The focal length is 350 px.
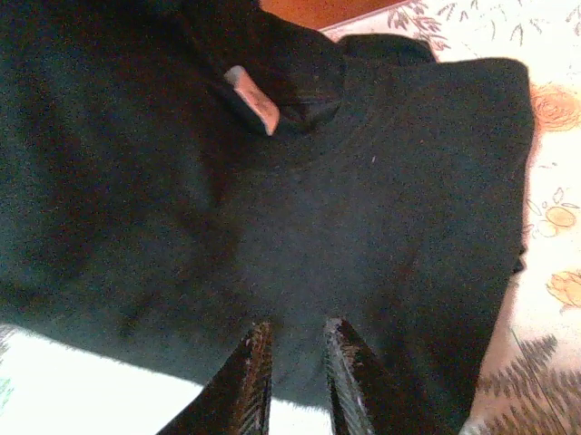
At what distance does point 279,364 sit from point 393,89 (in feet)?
0.60

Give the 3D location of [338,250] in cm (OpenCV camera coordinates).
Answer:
(2.4, 1.5, 18.4)

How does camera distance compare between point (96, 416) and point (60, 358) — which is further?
point (60, 358)

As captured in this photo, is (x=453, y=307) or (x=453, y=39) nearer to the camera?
(x=453, y=307)

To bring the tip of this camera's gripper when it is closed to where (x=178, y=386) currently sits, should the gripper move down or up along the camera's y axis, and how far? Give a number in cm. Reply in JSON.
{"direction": "down", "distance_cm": 5.4}

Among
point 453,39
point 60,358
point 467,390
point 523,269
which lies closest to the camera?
point 467,390

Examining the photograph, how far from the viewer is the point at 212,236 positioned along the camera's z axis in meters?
0.18

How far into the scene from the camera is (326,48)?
0.24m

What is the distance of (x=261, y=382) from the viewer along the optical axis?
0.07 metres

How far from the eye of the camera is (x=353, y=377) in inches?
2.44

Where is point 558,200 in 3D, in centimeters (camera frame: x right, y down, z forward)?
(14.0, -1.1, 18.4)

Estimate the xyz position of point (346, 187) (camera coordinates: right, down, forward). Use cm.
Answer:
(3.1, -1.9, 20.2)

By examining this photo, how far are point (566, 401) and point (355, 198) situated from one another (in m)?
0.13

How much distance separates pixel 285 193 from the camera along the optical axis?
200 millimetres

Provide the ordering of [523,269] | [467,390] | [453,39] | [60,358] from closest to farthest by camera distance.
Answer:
[467,390] → [523,269] → [60,358] → [453,39]

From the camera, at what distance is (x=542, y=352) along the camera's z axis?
153 millimetres

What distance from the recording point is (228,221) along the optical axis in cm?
18.4

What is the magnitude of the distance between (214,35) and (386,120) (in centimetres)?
11.1

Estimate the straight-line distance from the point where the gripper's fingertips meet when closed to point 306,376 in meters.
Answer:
0.08

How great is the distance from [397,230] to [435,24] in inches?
7.53

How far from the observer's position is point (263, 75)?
21.4 cm

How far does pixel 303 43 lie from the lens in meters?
0.23

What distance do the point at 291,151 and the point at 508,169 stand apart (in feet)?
0.40

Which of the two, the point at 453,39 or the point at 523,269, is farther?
the point at 453,39

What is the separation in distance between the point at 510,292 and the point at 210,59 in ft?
0.62

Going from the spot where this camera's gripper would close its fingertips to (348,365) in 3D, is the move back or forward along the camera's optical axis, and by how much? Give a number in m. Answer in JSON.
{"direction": "back", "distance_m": 0.030}

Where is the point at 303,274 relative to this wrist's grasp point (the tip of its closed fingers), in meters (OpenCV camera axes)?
(0.004, -0.005, 0.083)
